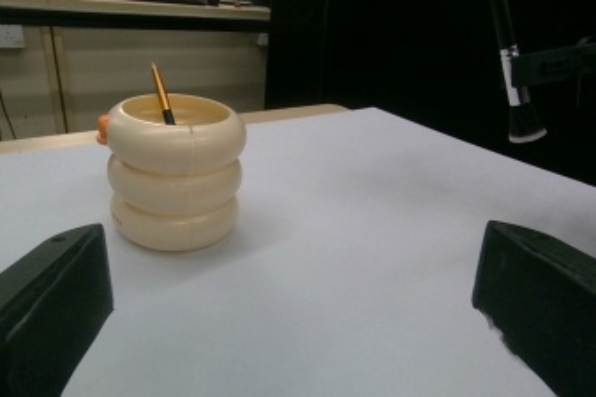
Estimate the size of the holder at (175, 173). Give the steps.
Physical size ≈ 12.8 cm
Edge pixels: (176, 94), (176, 251)
Size in the image = 251 - 94 = 157 px
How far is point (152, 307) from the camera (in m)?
0.245
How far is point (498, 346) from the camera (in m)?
0.247
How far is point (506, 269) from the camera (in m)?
0.074
